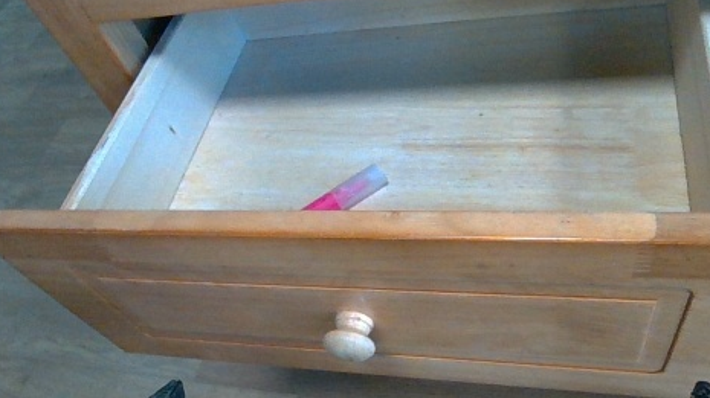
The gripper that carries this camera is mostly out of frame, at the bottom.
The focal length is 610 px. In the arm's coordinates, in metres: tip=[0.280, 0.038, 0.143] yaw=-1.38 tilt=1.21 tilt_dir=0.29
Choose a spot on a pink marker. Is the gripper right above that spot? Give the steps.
Pink marker: pixel (344, 191)
Spot straight below the gripper: below the picture
Gap right in the picture ≈ -0.072 m
Gap up in the picture ≈ 0.229 m
Picture right, in the arm's axes = (cos(yaw), sin(yaw)) = (cos(-1.38), sin(-1.38)) = (0.190, -0.982)
Picture up, in the arm's axes = (-sin(yaw), cos(yaw)) = (0.982, 0.190)
Move = gap right * picture right + gap up * picture up = -0.072 * (0.190, -0.982) + 0.229 * (0.982, 0.190) = (0.211, 0.114) m
Goal = tip + move = (0.280, 0.038) + (0.211, 0.114) = (0.491, 0.152) m
Distance to move = sqrt(0.211^2 + 0.114^2) = 0.240 m
Lined up (within 0.02 m)? 0.240 >= 0.02, so no
